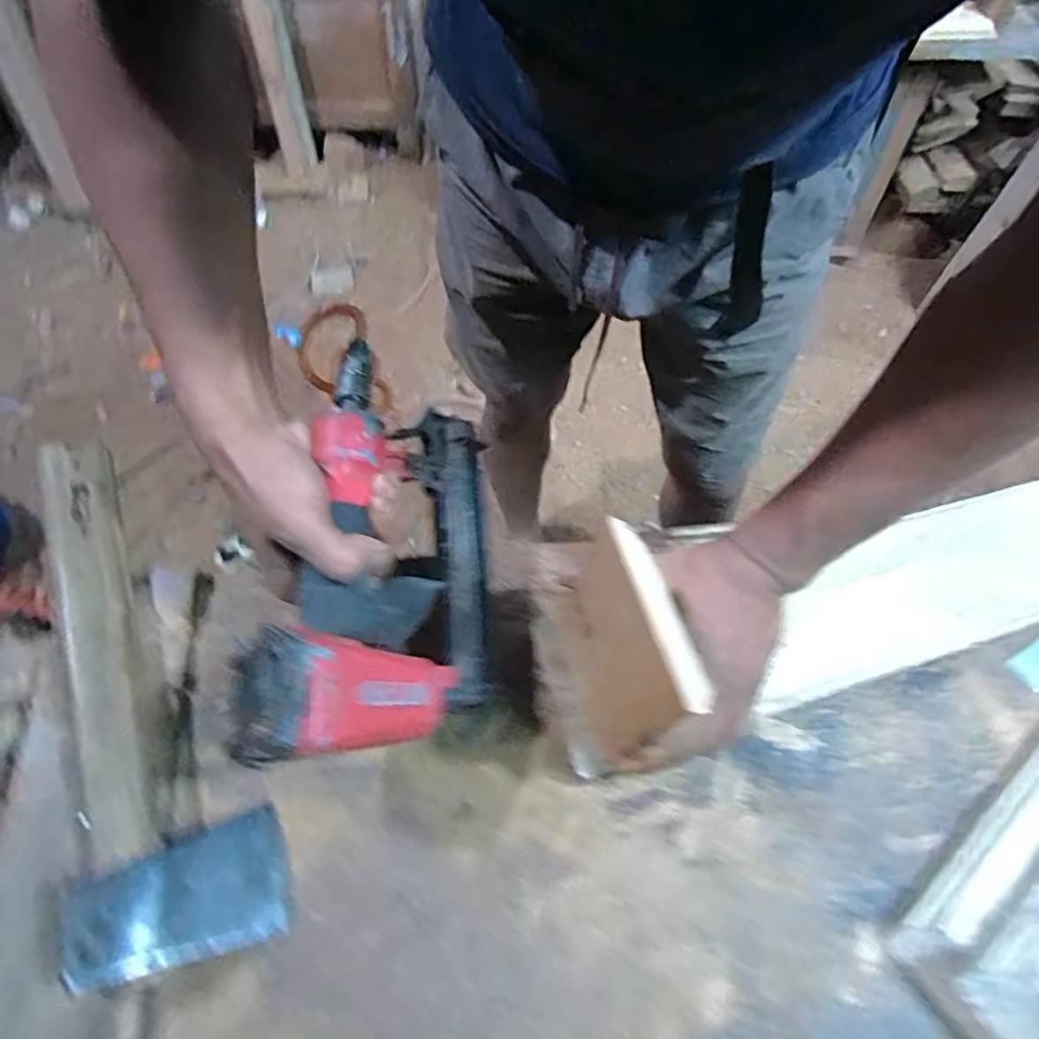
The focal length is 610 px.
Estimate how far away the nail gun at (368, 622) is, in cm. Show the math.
Edges: (360, 338), (357, 749)
Real span across the view ≈ 27.1 cm
Span in pixels = √((360 - 357)² + (749 - 338)²) = 411 px
Depth = focal length · real span / span in pixels = 610 · 27.1 / 411 = 40.2 cm
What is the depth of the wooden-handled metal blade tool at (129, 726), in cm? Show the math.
Edges: (91, 445), (112, 990)
Real span across the view ≈ 35.2 cm
Span in pixels = √((112 - 91)² + (990 - 445)²) = 545 px
Depth = focal length · real span / span in pixels = 610 · 35.2 / 545 = 39.4 cm
